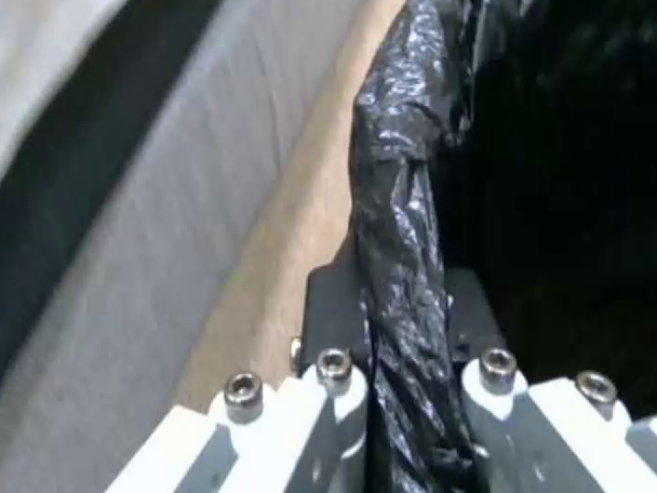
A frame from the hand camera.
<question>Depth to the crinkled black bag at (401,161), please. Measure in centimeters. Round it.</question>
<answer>11 cm</answer>
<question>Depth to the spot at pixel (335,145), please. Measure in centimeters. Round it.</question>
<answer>59 cm</answer>
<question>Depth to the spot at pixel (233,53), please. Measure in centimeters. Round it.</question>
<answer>45 cm</answer>
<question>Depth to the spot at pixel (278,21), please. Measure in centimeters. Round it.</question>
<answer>51 cm</answer>
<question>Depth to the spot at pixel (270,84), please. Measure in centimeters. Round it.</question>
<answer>51 cm</answer>
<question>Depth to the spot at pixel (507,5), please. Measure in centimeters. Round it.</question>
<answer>14 cm</answer>
